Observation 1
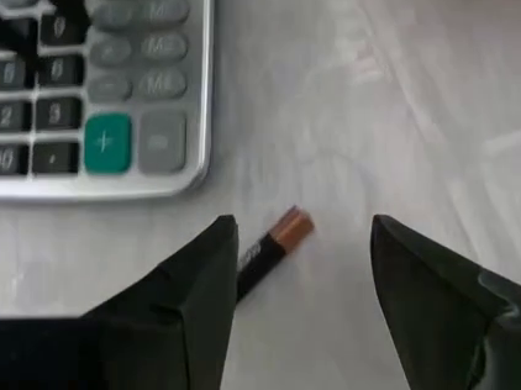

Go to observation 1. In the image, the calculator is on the left.
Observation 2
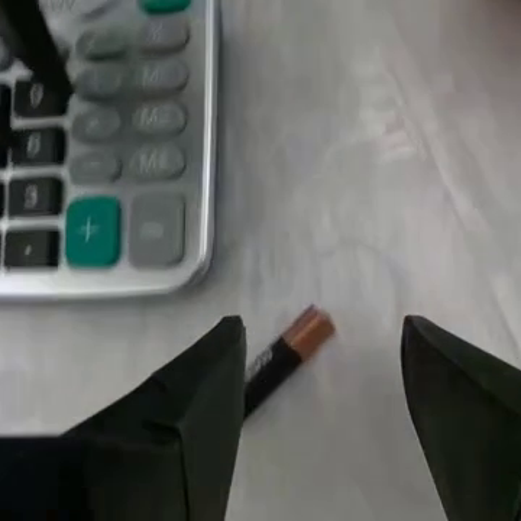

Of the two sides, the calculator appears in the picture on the left.
